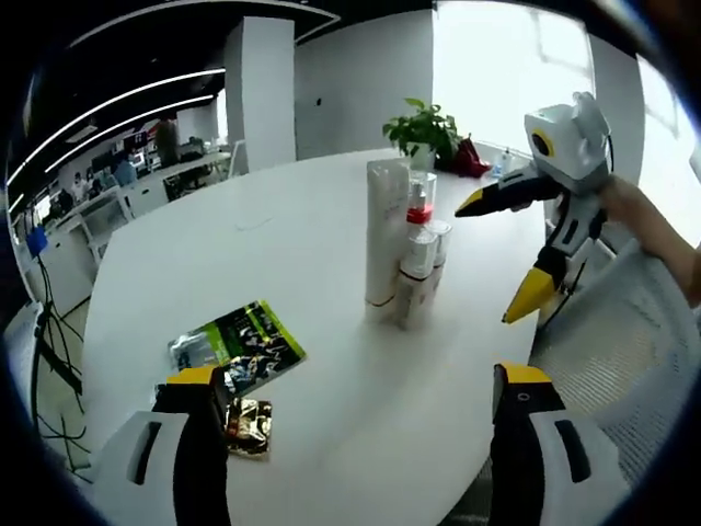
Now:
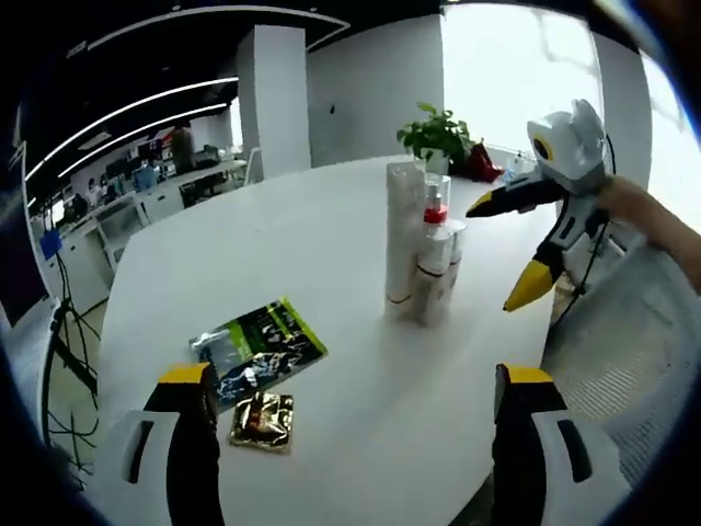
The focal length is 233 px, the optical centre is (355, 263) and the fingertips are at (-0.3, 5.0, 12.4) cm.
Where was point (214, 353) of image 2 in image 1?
[192, 357]
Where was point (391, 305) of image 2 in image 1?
[372, 308]
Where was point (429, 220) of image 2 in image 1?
[413, 221]
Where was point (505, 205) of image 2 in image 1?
[497, 204]
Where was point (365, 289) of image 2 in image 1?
[345, 293]
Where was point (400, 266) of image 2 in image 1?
[381, 269]
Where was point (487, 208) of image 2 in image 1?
[478, 207]
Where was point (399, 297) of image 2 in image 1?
[380, 300]
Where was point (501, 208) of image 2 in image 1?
[492, 207]
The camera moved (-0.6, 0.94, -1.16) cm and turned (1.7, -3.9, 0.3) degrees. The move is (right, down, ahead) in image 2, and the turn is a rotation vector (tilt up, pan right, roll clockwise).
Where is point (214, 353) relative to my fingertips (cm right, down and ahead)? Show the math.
Same point in image 1: (192, 357)
Lens distortion: too large to triangulate
Depth by eye: about 23.3 cm
Right of the camera: about -17.4 cm
Down from the camera: about 11.2 cm
Offset = (right, down, depth) - fingertips = (-17.4, 11.2, 23.3) - (-0.3, 5.0, 12.4) = (-17.1, 6.2, 10.9) cm
If I closed now, would that point be between the fingertips? no
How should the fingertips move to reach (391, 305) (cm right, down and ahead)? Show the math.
Same point in image 1: (372, 308)
Lens distortion: small
Without the rotation = (372, 308) rotated by (-1.7, 3.9, -0.3) degrees = (388, 315)
Parallax in y = 315 - 305 = 10 px
Pixels from centre = 315 - 263 = 52 px
Depth = (focal length * move down - pixels from centre * move ahead) / parallax = (233 * 0.94 - 52 * (-1.16)) / 10 = (219.02 - (-60.32)) / 10 = 279.34 / 10 = 27.9 cm
Right of the camera = (x - centre x) * depth / focal length = (391 - 355) * 27.9 / 233 = 4.3 cm
Down from the camera = (y - centre y) * depth / focal length = (305 - 263) * 27.9 / 233 = 5.0 cm
Offset = (right, down, depth) - fingertips = (4.3, 5.0, 27.9) - (-0.3, 5.0, 12.4) = (4.6, 0.0, 15.5) cm
If I closed now, would that point be between the fingertips? no
